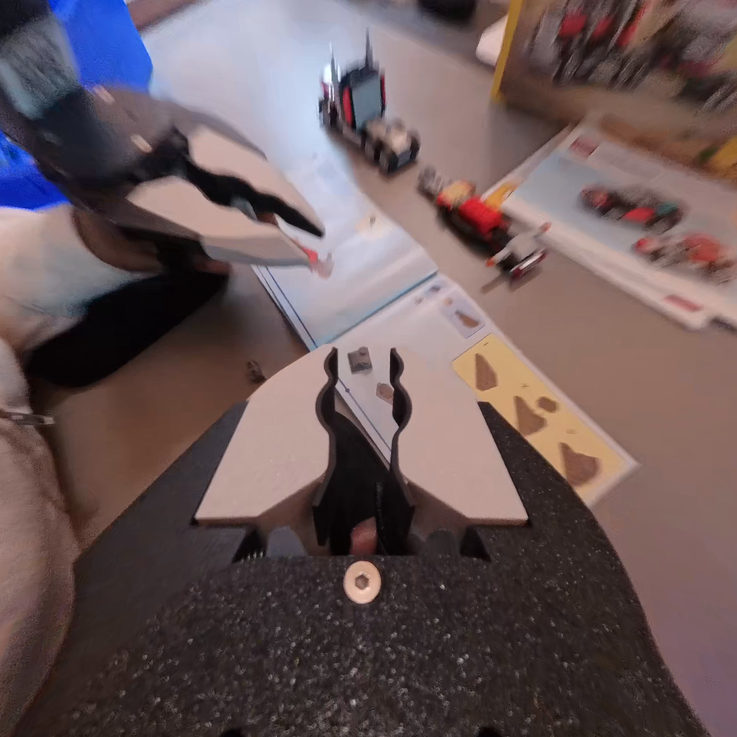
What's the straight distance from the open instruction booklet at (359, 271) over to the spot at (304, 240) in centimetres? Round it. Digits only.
7
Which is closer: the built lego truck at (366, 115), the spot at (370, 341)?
spot at (370, 341)
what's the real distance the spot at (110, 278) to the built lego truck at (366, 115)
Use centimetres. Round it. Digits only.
28
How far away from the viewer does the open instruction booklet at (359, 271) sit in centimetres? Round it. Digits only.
27
